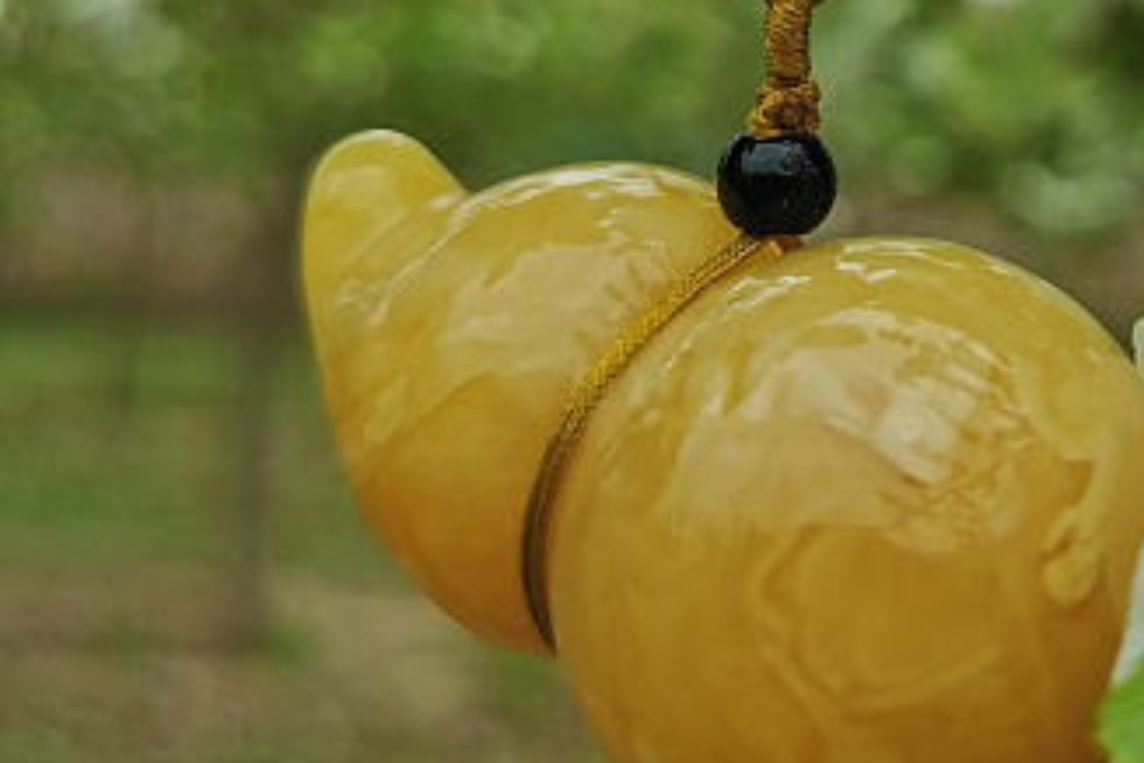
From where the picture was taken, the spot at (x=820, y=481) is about 17.9cm away.
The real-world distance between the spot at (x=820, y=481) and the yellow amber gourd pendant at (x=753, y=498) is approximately 0.4cm.
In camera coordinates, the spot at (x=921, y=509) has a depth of 17.9cm.
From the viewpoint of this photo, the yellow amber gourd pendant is 18.0cm away.
